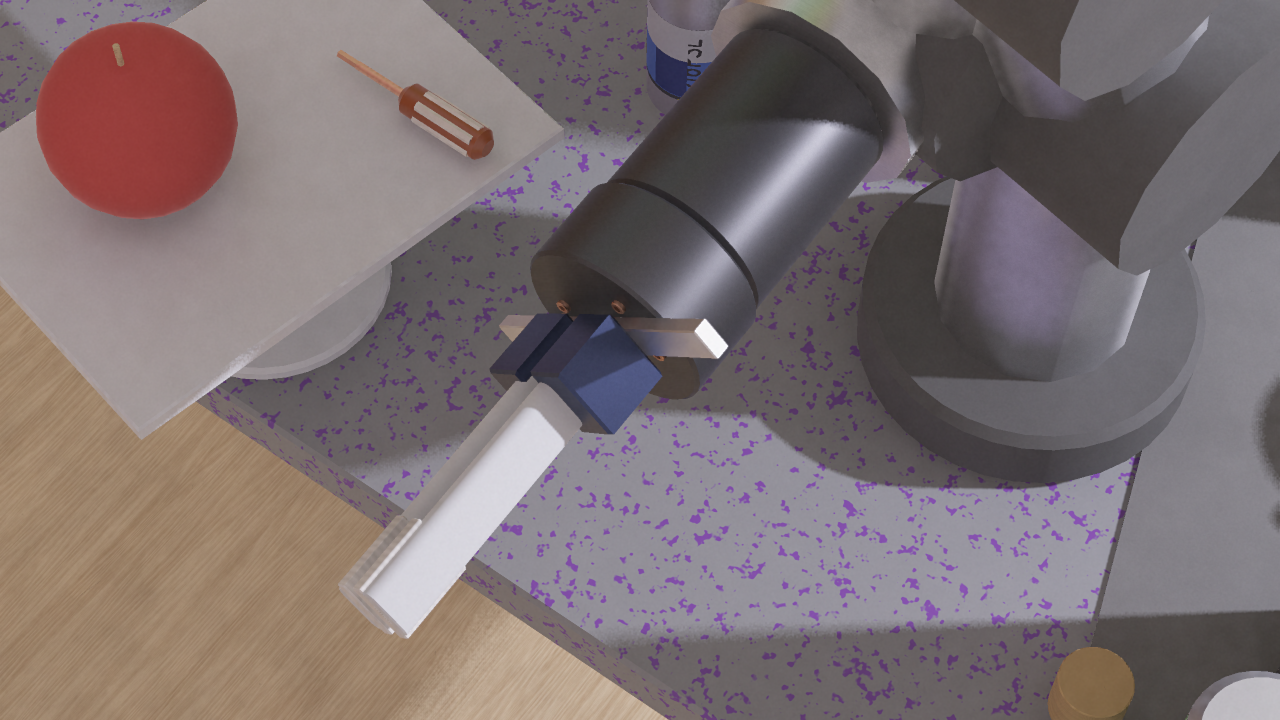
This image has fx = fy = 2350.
(1) Is the screwdriver near <434, 114> less than 60 cm out from the lens?
Solution: no
(2) How far away from the viewer does the cylinder near <1091, 686> sit? No need to be exact.
Solution: approx. 88 cm
(3) Would you say the spot at <351, 558> is behind the spot at <273, 159>, depth-wise, from the camera's view?
Solution: yes
(4) How far would I have to move to get from the cylinder near <1091, 686> to the spot at <910, 85> in a straight line? No need to be exact.
Solution: approx. 25 cm
(5) Give an estimate of the distance between the spot at <1129, 220> and the screwdriver near <434, 114>. No need to be exact.
Solution: approx. 29 cm
(6) Could you work out the distance between the spot at <1128, 385> and the spot at <1122, 140>? No need to be exact.
Solution: approx. 19 cm
(7) the depth at the spot at <1122, 140>? No need to be exact.
Solution: approx. 77 cm
